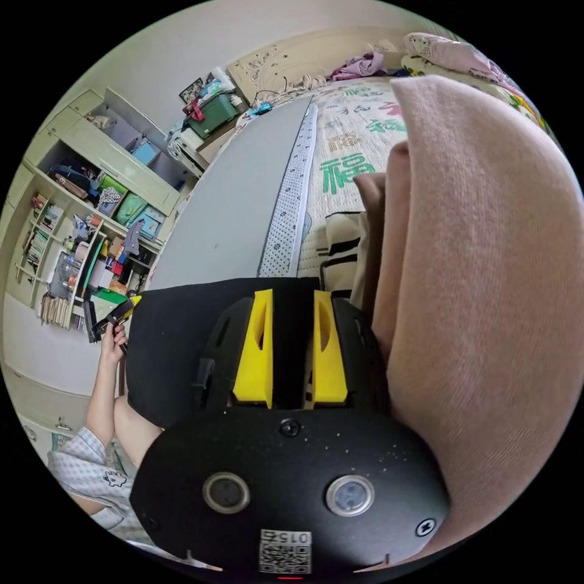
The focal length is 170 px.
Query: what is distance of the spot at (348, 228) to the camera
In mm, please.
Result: about 265 millimeters
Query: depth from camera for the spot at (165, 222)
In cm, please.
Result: about 254.0 centimeters
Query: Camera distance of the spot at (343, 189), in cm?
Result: about 33.0 centimeters
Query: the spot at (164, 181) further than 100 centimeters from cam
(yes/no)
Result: yes
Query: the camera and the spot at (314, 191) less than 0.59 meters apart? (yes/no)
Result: yes
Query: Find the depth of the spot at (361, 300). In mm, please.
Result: about 199 millimeters
